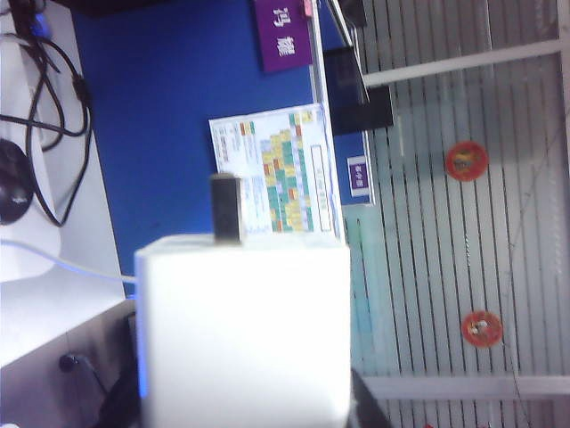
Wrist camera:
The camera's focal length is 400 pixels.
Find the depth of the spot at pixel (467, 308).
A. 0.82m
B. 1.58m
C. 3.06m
B.
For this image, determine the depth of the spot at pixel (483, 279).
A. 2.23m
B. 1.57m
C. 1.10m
B.
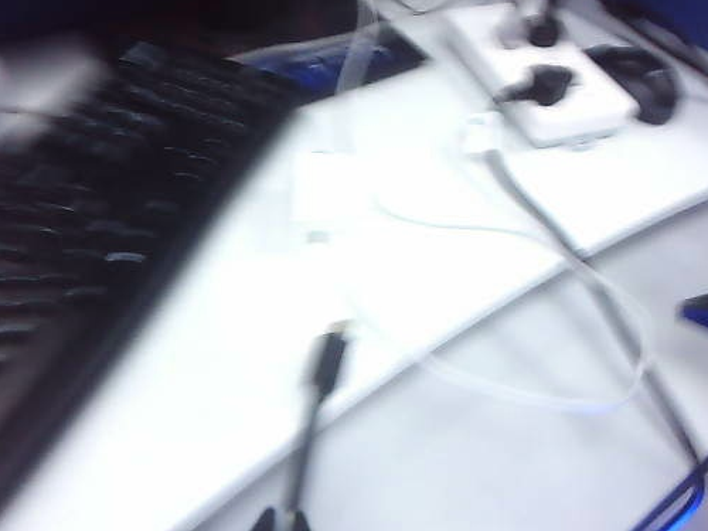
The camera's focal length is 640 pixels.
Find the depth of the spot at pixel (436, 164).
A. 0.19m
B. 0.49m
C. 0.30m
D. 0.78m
B.
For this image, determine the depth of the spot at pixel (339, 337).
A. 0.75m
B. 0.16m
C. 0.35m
C.
